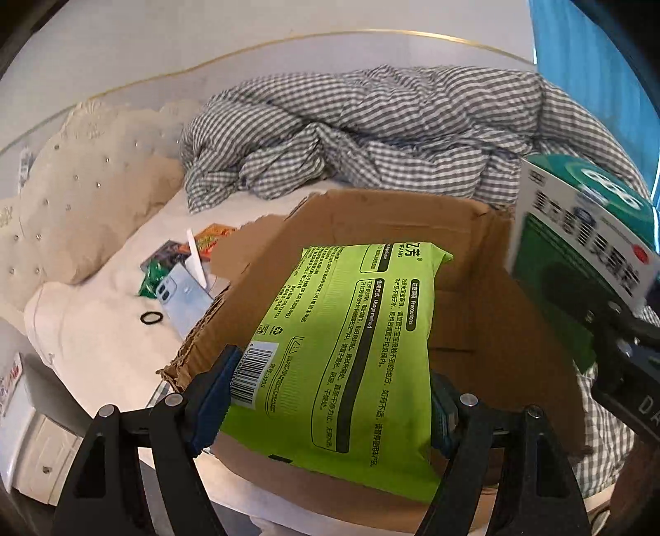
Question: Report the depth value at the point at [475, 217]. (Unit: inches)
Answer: 10.4

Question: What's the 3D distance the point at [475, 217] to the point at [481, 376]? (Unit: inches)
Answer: 7.4

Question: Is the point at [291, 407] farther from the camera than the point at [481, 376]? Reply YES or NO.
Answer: NO

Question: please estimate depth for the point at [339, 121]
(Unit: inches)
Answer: 20.7

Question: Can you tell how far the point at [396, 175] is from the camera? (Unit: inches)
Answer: 20.1

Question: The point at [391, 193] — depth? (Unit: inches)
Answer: 11.3

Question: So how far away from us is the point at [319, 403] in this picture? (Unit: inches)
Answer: 3.1

